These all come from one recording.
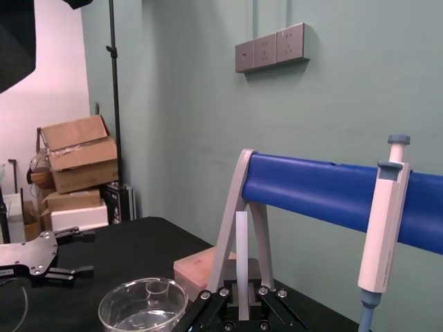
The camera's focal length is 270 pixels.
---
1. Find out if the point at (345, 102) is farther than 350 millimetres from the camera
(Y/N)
Y.
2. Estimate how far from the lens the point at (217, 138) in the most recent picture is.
I'd estimate 1089 millimetres.
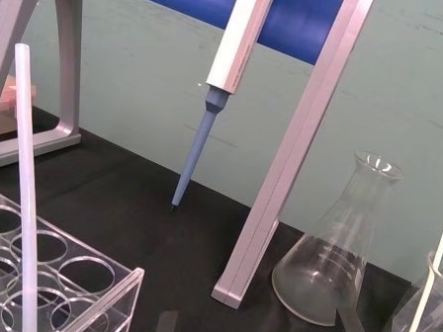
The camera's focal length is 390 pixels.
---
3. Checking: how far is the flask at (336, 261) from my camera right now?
It's roughly 324 millimetres from the lens.
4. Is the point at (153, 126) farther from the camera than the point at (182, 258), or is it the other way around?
The point at (153, 126).
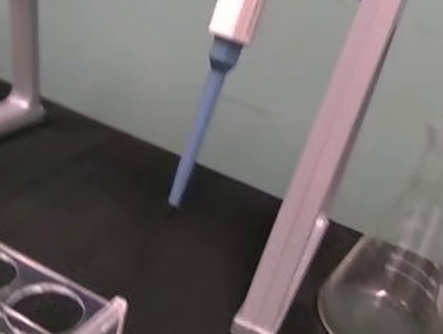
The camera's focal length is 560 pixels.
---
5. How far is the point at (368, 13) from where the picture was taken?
Roughly 295 millimetres from the viewpoint.
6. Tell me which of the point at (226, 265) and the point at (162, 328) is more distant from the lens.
The point at (226, 265), I'd say.
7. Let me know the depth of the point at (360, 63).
Estimated at 299 millimetres.
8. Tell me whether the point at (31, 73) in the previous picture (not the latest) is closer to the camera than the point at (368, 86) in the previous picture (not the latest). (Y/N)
N.
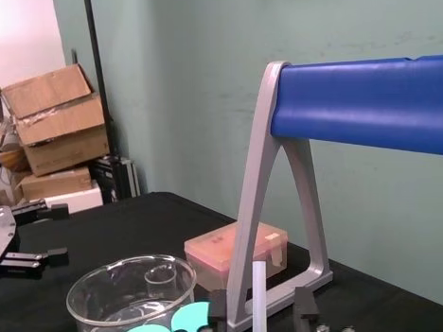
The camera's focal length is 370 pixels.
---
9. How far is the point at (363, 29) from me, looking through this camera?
About 696 millimetres from the camera.
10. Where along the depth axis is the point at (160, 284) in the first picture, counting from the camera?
It's 341 millimetres away.
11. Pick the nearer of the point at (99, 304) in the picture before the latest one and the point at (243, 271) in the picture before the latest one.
The point at (99, 304) in the picture before the latest one is the nearer one.
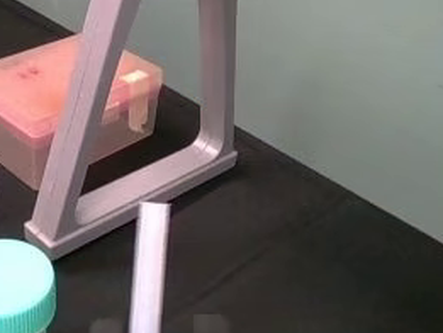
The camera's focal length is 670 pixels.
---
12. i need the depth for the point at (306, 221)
442 millimetres or so.
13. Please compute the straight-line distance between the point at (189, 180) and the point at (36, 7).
Roughly 827 millimetres.
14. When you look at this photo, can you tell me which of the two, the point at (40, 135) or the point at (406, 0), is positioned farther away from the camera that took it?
The farther one is the point at (406, 0).
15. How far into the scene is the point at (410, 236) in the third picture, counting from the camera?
Approximately 326 millimetres.
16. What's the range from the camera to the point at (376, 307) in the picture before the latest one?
Roughly 406 millimetres.
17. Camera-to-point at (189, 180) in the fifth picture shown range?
It's roughly 441 millimetres from the lens.
